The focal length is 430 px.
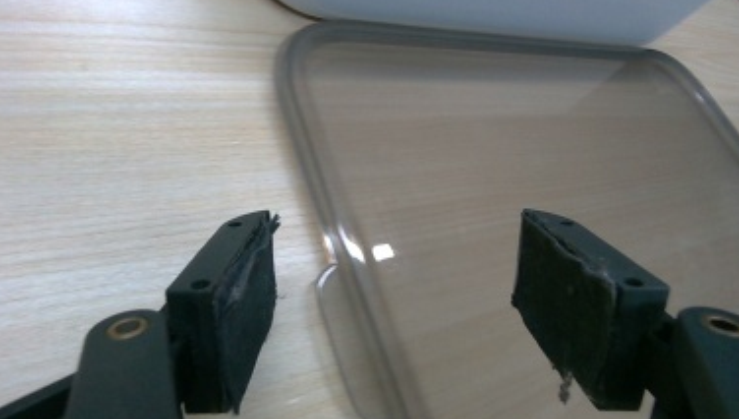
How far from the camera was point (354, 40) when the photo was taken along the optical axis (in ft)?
0.60

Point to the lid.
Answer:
(537, 150)

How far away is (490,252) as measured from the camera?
0.524 feet

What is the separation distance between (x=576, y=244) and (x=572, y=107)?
0.606ft

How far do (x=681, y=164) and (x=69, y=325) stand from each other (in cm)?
31.2

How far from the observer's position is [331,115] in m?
0.16

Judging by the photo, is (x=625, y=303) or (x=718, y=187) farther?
(x=718, y=187)

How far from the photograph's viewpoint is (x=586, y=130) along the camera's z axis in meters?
0.23

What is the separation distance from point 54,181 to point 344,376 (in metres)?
0.09

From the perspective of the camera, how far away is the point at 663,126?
0.902 feet

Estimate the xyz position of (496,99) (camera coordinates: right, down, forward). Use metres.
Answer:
(0.062, -0.054, 0.209)

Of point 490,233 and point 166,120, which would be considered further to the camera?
point 490,233

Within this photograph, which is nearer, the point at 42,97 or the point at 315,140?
the point at 42,97

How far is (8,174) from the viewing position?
0.343ft

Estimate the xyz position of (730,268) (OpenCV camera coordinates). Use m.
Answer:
(0.192, 0.031, 0.228)

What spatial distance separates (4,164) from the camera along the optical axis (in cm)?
10.5

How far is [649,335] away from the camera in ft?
0.22

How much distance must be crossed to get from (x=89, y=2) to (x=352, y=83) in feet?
0.30
